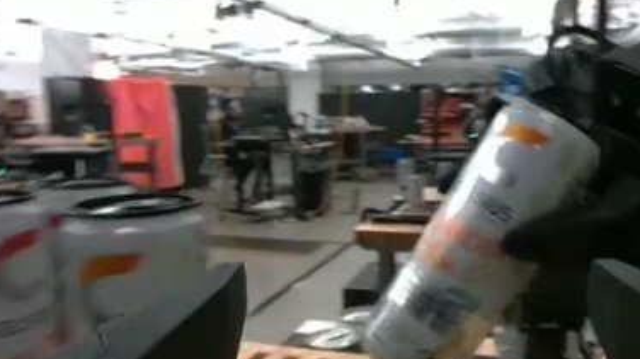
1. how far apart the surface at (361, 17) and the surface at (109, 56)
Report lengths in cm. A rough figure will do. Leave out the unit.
248
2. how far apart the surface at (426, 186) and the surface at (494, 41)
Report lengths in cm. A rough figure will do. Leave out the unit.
328
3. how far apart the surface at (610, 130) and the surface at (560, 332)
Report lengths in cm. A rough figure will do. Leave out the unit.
46
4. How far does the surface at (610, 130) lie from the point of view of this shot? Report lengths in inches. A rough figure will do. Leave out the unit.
12
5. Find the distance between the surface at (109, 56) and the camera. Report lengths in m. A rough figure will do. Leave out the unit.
5.59
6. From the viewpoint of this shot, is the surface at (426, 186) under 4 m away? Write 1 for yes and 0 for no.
1
